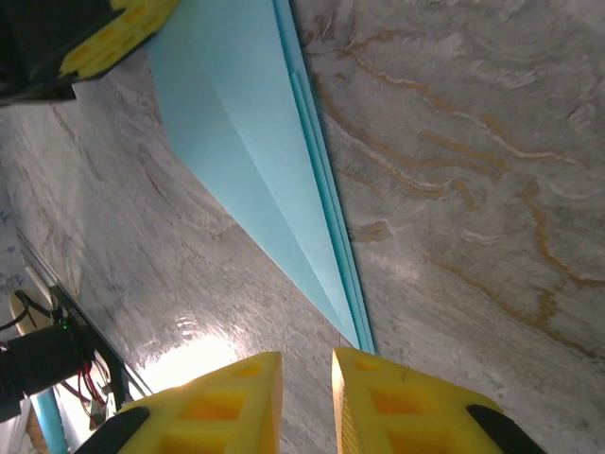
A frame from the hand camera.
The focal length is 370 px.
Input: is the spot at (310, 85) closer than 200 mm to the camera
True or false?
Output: true
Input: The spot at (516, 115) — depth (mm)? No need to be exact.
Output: approximately 78 mm
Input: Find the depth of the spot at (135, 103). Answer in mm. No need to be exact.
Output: approximately 200 mm
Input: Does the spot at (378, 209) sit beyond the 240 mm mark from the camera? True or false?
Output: false
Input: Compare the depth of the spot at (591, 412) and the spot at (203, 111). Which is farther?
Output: the spot at (203, 111)
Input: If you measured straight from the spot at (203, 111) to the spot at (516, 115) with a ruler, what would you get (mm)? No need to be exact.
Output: approximately 121 mm
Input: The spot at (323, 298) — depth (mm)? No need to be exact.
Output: approximately 130 mm
